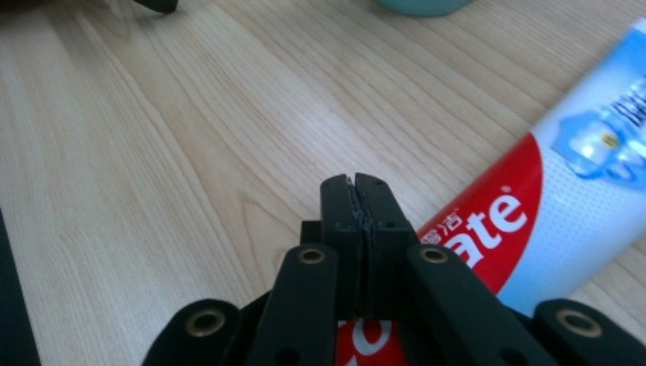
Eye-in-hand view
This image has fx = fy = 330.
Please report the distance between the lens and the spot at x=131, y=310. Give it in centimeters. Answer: Its depth is about 13.1cm.
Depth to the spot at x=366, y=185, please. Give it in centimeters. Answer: The depth is 9.6cm.
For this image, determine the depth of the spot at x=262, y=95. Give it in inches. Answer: Close to 6.5in.
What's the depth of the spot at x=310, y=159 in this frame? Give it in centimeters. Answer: It's roughly 14.5cm from the lens.
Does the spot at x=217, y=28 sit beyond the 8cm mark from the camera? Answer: Yes
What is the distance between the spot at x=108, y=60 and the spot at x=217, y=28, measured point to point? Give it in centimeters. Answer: It comes to 6.9cm.
